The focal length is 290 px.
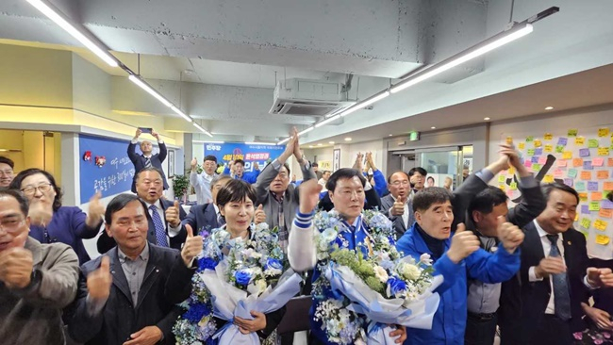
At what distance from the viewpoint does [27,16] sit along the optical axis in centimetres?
249

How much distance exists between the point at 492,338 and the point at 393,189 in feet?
5.83

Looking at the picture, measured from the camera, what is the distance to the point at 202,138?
44.8 ft

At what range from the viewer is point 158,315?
4.70 ft

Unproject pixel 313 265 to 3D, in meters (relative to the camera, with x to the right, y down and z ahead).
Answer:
(0.03, 0.44, 1.34)

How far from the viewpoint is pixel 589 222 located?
3.56 m

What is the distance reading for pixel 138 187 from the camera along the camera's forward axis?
8.19 ft

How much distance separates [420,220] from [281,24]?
242 centimetres

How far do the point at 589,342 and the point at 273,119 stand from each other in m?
7.17

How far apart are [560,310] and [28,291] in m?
2.68

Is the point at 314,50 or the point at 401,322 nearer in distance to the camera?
the point at 401,322

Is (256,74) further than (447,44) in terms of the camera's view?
Yes

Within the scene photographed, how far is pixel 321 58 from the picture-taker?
10.7ft

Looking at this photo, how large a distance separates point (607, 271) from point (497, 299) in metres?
0.65

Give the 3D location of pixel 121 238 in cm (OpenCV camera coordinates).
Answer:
(-92, 33, 142)

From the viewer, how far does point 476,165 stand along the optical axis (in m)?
5.04

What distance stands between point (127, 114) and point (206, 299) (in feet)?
24.3

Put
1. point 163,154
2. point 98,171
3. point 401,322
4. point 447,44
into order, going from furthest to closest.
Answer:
point 98,171 → point 163,154 → point 447,44 → point 401,322

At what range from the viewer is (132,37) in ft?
9.32

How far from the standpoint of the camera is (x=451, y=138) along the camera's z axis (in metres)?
5.66

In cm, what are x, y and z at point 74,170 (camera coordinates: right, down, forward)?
(-383, -4, 474)

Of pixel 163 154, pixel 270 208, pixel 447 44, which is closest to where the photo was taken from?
pixel 270 208

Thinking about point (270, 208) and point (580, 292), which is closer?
point (580, 292)
